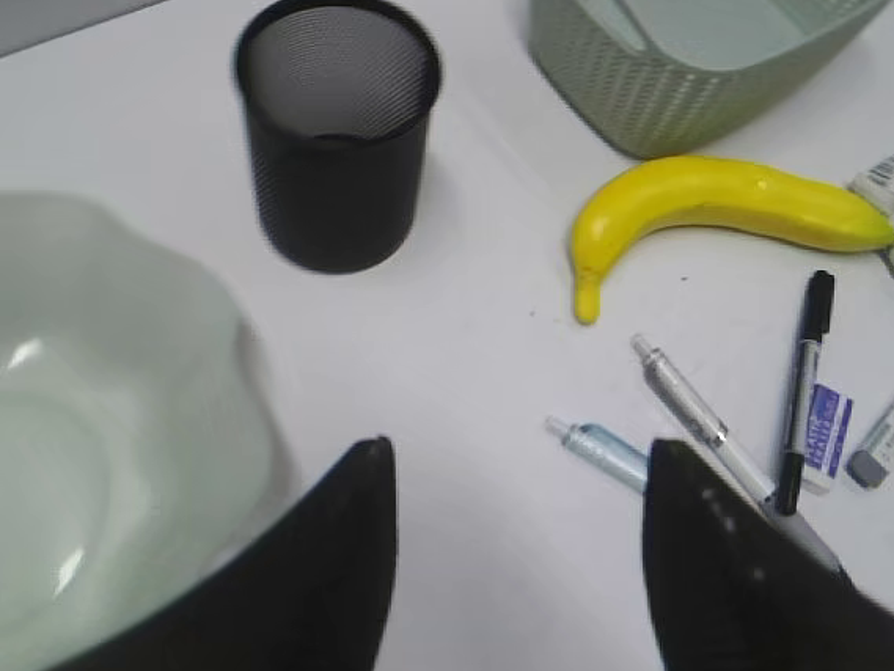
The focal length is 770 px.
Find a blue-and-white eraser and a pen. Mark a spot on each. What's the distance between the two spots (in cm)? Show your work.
Blue-and-white eraser: at (828, 406), depth ≈ 38.0 cm
Pen: at (814, 322), depth ≈ 39.8 cm
Gap in the image plane ≈ 4.0 cm
Depth gap = 39.8 - 38.0 = 1.8 cm
Total distance = sqrt(gap in the image plane^2 + depth gap^2) = sqrt(4.0^2 + 1.8^2) = 4.4 cm
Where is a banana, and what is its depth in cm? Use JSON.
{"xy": [679, 190], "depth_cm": 40.1}
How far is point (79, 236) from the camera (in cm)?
31.2
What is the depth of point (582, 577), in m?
0.331
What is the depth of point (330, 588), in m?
0.083
